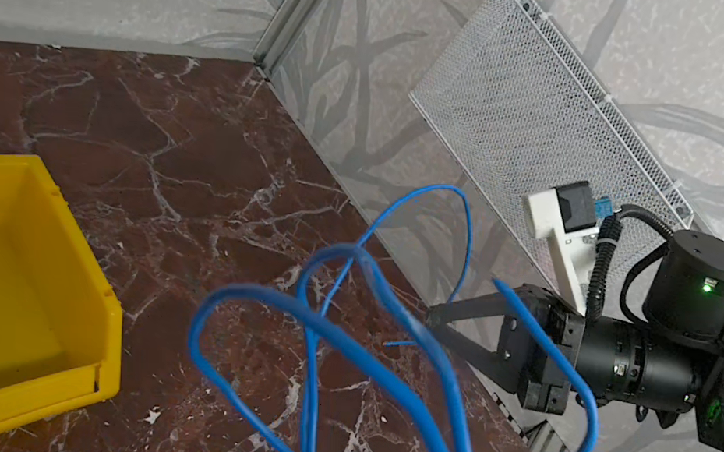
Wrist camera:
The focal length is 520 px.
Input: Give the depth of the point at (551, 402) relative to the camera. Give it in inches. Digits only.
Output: 12.6
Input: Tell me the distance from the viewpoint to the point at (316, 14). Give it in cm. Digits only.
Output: 90.2
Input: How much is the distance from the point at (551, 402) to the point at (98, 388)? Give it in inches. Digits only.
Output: 13.3
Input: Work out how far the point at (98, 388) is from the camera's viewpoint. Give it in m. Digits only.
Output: 0.446
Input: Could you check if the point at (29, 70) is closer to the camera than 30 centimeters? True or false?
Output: False.
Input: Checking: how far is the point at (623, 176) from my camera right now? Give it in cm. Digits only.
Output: 62.5
